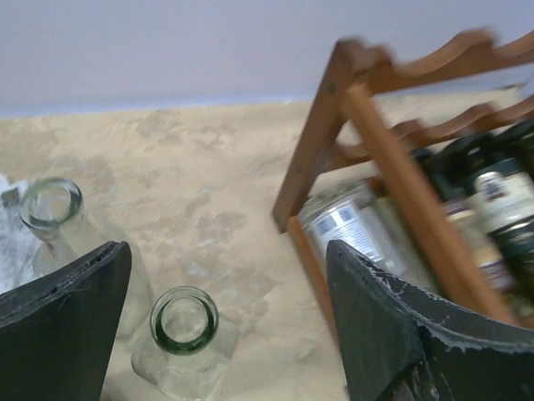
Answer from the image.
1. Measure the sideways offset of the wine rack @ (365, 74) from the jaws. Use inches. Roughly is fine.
3in right, roughly.
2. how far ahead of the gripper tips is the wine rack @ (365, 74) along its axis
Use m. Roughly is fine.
The wine rack @ (365, 74) is 0.15m ahead.
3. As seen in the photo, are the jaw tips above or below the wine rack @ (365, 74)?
In the photo, the jaw tips are below the wine rack @ (365, 74).
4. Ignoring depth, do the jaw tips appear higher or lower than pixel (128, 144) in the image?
In the image, the jaw tips appear lower than pixel (128, 144).
